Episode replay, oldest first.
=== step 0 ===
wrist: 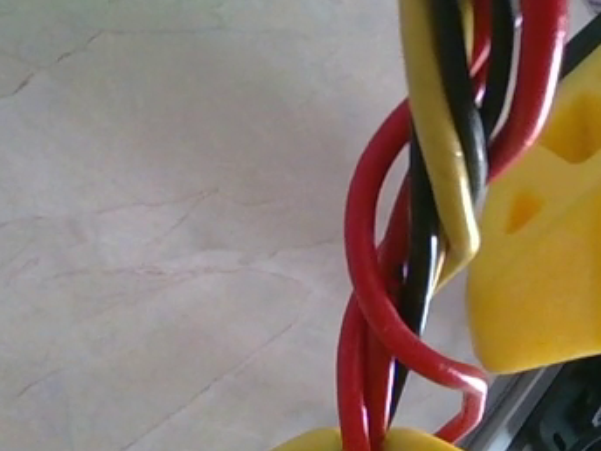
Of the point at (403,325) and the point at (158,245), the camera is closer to the point at (403,325).
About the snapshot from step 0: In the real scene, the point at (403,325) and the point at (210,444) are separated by 21.9 centimetres, point to point.
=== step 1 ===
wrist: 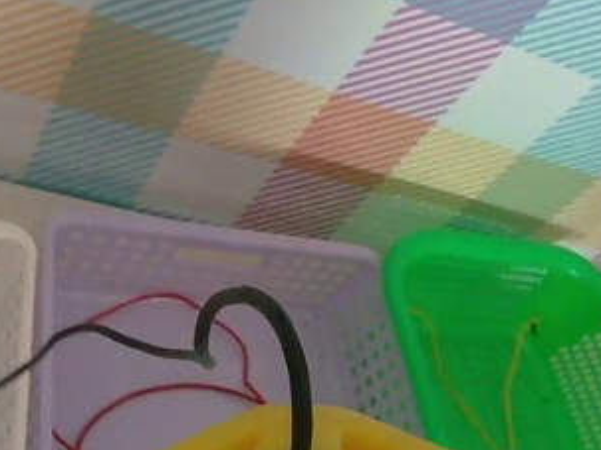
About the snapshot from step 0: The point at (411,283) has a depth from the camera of 7.3 centimetres.
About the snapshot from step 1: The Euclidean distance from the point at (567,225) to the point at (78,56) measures 45.7 centimetres.
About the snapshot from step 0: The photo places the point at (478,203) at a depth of 6.7 centimetres.
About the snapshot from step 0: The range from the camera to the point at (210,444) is 27.3 centimetres.
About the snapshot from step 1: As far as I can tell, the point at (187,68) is 51.4 centimetres from the camera.
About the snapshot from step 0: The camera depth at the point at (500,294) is 7.9 centimetres.
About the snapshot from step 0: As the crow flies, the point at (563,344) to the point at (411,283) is 2.8 centimetres.
